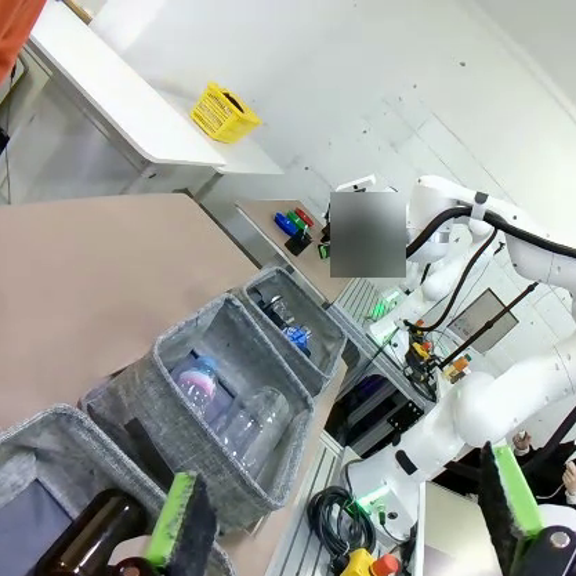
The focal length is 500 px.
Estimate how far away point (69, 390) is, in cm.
50.2
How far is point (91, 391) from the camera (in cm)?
52.1
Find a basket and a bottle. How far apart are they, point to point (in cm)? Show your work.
Basket: at (221, 113), depth ~ 207.7 cm
Bottle: at (196, 380), depth ~ 68.1 cm
Difference in the image plane ~ 110.9 cm
Depth difference = 207.7 - 68.1 = 139.6 cm
Distance = sqrt(difference in the image plane**2 + depth difference**2) = sqrt(110.9**2 + 139.6**2) = 178.3 cm
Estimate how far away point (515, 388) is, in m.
0.894
